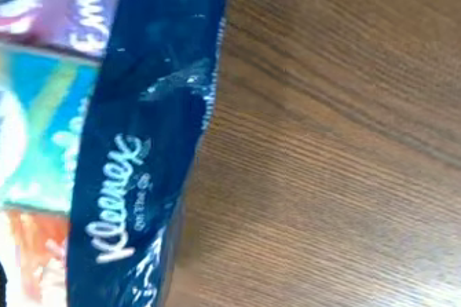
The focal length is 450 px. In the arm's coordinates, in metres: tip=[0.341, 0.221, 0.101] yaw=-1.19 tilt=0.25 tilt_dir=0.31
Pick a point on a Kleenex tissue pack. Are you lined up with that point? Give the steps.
Kleenex tissue pack: at (108, 105)
Going straight down, the gripper lands at: (279, 144)
Gap right in the picture ≈ -0.056 m
Gap up in the picture ≈ 0.027 m
Picture right, in the arm's axes = (cos(yaw), sin(yaw)) = (cos(-1.19), sin(-1.19)) = (0.372, -0.928)
Picture up, in the arm's axes = (-sin(yaw), cos(yaw)) = (0.928, 0.372)
Move = gap right · picture right + gap up · picture up = -0.056 · (0.372, -0.928) + 0.027 · (0.928, 0.372) = (0.004, 0.062) m
Goal = tip + move = (0.341, 0.221) + (0.004, 0.062) = (0.345, 0.283) m
Distance to move = √(0.004² + 0.062²) = 0.062 m
Lined up (within 0.02 m)? 0.062 ≥ 0.02, so no
